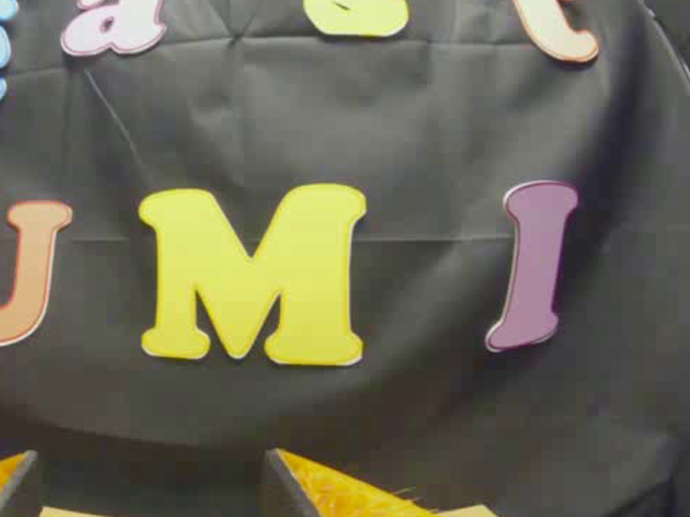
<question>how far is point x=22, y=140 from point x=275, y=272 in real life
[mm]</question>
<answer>538 mm</answer>
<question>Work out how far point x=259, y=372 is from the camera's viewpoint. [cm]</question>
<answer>68.7 cm</answer>
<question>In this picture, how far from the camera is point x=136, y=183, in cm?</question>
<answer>67.5 cm</answer>
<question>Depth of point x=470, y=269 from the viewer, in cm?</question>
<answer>71.8 cm</answer>
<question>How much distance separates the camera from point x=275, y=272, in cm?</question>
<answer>69.1 cm</answer>
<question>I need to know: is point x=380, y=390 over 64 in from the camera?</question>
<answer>no</answer>
